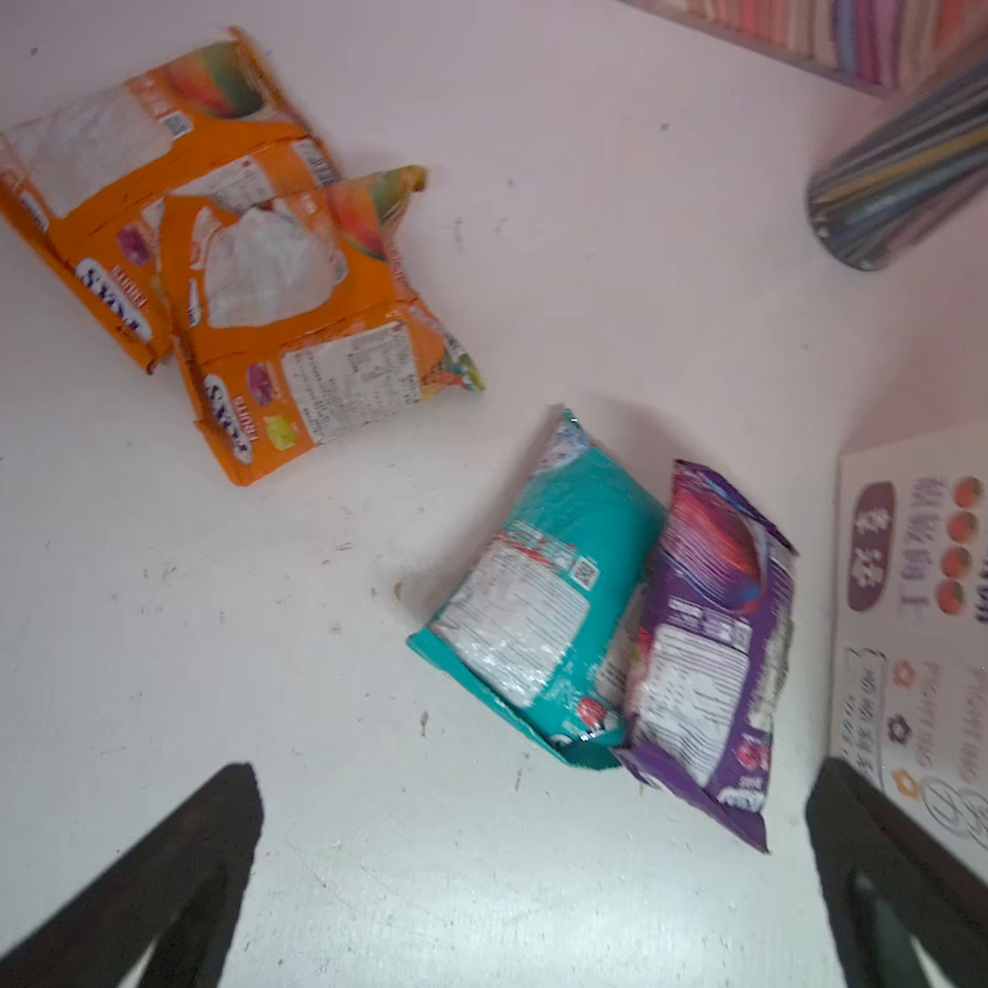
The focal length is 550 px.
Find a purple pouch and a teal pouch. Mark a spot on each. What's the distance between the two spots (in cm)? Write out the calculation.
Purple pouch: at (707, 673), depth ≈ 25.2 cm
Teal pouch: at (520, 632), depth ≈ 26.1 cm
Offset in the image plane ≈ 8.7 cm
Depth offset = 26.1 - 25.2 = 0.9 cm
Straight-line distance = sqrt(offset in the image plane^2 + depth offset^2) = sqrt(8.7^2 + 0.9^2) = 8.7 cm
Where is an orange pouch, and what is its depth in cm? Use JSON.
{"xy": [306, 334], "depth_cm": 25.5}
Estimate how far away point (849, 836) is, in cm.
7.7
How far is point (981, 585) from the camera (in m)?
0.25
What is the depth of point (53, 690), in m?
0.25
